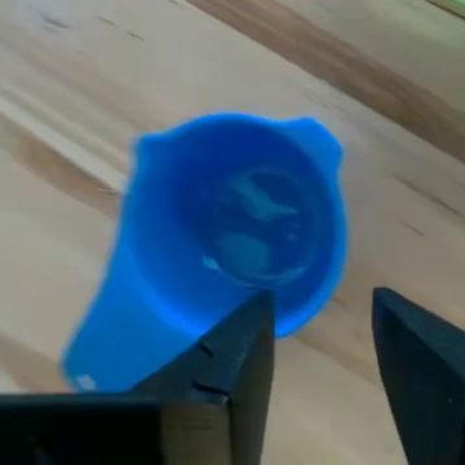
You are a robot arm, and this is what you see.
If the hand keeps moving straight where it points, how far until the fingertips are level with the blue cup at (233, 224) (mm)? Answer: 67 millimetres.
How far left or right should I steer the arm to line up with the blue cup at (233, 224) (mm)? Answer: Left by 33 millimetres.
